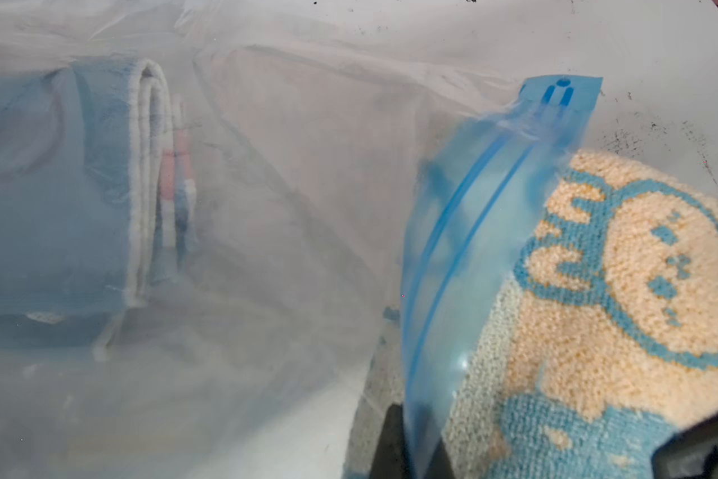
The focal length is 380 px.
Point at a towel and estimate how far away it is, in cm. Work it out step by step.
Pixel: (24, 229)
Endpoints: (31, 72), (31, 344)
Apparent size = 344 - 72 = 272 px
Real size ≈ 14.7 cm
Distance from the camera = focal length * real size / apparent size = 380 * 14.7 / 272 = 20.5 cm
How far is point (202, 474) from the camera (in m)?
0.206
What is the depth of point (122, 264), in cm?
19.8
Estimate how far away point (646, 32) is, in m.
0.397
